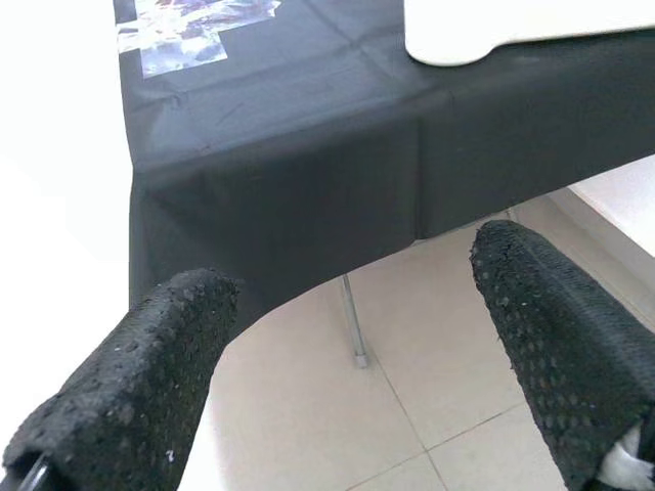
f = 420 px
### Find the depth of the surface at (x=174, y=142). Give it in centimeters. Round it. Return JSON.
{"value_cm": 26}

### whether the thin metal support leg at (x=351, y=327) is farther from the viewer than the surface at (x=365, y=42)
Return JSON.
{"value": true}

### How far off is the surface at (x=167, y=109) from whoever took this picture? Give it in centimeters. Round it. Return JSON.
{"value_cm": 28}

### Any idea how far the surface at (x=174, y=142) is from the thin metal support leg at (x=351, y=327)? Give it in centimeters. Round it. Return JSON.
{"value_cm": 71}

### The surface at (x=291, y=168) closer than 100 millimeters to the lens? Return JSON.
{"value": false}

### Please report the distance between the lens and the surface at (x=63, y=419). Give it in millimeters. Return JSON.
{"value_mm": 53}

